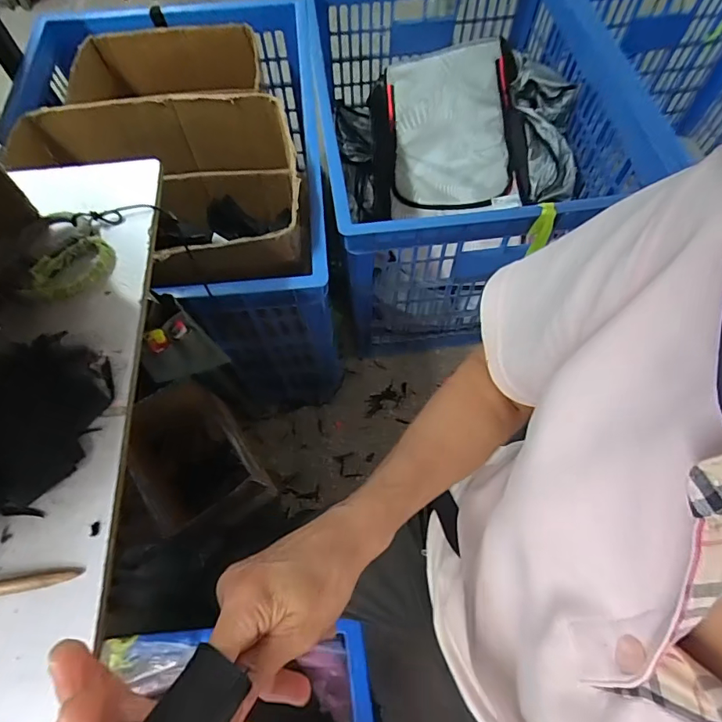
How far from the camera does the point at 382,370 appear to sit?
1.19 m

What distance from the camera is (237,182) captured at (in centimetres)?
104.8

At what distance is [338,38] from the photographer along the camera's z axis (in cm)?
119.6

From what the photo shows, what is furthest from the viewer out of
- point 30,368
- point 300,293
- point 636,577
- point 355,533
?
point 300,293

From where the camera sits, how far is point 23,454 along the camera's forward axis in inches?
16.58

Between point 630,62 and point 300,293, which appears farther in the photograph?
point 630,62

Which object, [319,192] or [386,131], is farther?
[386,131]

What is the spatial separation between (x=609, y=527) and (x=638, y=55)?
158.5 cm

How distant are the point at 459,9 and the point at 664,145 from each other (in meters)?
0.81

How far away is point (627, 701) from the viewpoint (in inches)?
7.60

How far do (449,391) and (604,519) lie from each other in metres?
0.17

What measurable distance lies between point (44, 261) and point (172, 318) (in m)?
0.19

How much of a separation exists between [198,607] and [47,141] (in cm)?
88.3

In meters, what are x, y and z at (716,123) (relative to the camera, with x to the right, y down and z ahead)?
(1.116, -0.746, 1.449)

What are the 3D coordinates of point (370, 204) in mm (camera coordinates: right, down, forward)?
(25, -417, 1234)

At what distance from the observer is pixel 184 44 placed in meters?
1.10

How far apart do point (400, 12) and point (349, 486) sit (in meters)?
1.19

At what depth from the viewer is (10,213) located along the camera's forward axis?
0.50 m

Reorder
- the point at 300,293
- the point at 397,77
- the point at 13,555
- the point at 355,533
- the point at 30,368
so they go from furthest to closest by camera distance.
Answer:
the point at 397,77 > the point at 300,293 > the point at 30,368 > the point at 13,555 > the point at 355,533

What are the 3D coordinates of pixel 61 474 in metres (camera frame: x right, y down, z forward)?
(-0.265, 0.100, 0.410)

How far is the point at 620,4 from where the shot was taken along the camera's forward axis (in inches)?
46.12

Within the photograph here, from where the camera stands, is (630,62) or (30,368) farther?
(630,62)

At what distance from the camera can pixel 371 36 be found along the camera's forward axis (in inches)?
47.99
